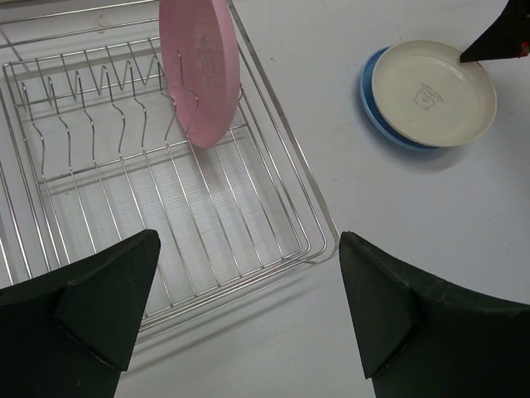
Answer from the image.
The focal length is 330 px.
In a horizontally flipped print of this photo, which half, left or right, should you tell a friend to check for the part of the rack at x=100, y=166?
right
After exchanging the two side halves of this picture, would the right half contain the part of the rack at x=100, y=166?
yes
